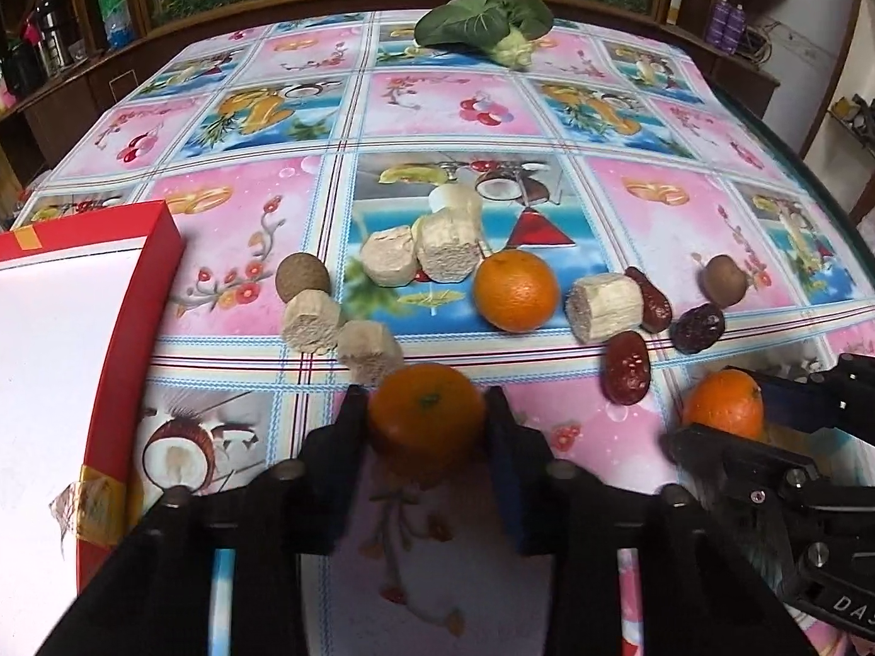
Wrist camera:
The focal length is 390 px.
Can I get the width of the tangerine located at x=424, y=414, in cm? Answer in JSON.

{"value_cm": 3.5}

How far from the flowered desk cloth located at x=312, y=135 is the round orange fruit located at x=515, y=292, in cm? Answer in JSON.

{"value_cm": 18.3}

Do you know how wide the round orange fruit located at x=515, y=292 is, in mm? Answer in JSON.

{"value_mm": 31}

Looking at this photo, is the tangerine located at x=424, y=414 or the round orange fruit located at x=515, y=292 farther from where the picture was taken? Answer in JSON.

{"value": "round orange fruit"}

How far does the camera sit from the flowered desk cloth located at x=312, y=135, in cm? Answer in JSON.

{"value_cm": 23.5}

